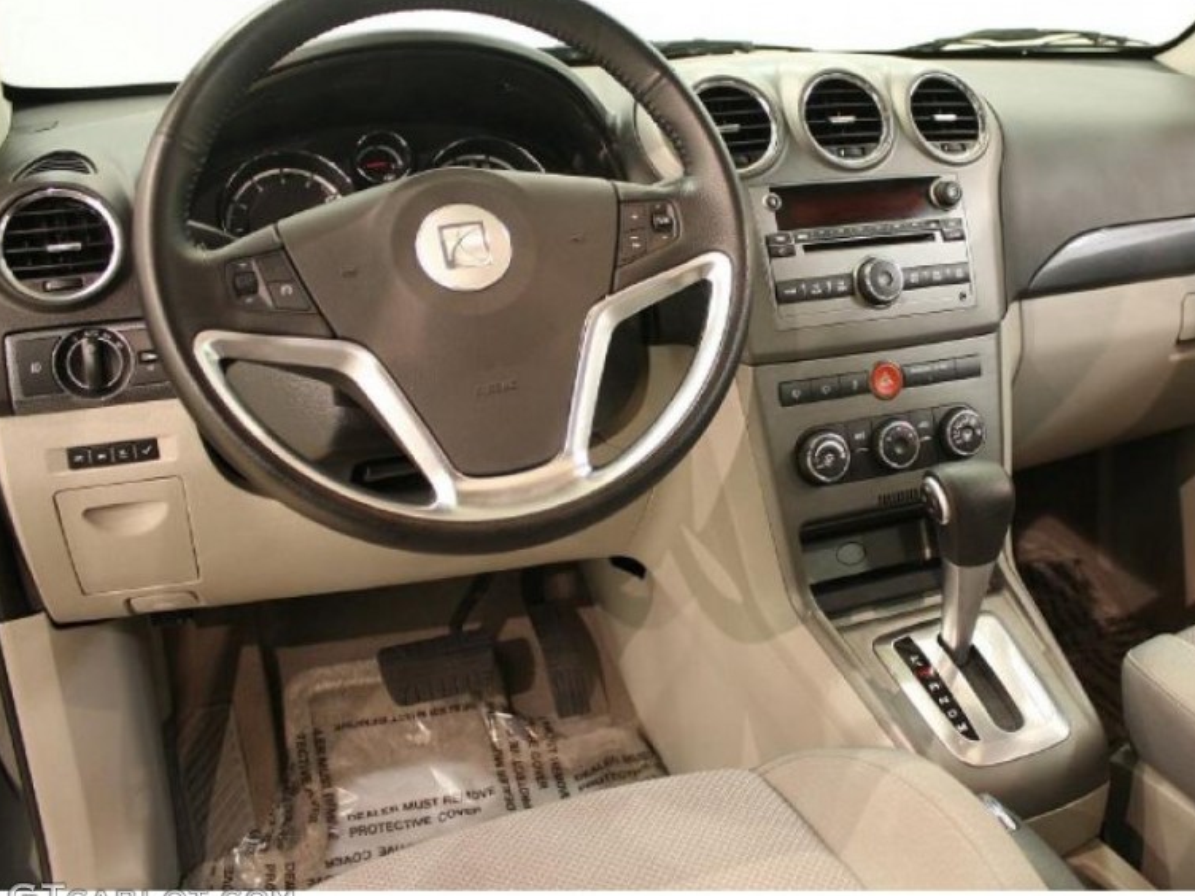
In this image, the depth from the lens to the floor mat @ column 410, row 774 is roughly six feet.
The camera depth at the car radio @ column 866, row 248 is five feet.
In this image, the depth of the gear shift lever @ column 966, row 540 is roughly four feet.
